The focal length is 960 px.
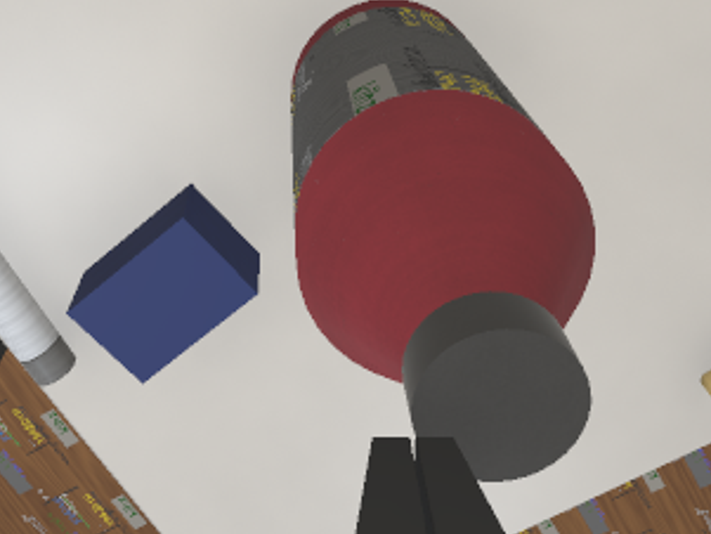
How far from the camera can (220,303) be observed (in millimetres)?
329

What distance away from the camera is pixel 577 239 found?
20.1cm

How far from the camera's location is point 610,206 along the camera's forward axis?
35.8cm

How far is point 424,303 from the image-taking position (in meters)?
0.177

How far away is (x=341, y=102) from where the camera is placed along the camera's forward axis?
0.233 meters
